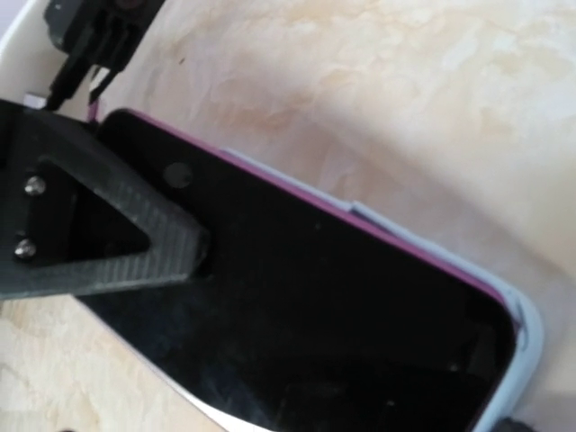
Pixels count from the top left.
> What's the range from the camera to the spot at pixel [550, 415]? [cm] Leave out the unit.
9.1
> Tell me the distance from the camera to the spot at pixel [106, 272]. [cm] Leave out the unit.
13.3
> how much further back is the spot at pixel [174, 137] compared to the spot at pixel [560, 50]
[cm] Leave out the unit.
3.0
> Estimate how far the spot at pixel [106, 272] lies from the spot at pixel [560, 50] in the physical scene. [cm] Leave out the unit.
14.3
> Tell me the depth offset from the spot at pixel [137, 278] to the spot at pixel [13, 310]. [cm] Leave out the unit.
31.3
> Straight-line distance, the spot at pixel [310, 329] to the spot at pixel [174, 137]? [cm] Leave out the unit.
7.0
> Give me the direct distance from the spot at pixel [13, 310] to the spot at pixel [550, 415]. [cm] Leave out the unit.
49.9
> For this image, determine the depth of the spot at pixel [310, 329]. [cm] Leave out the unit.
11.3
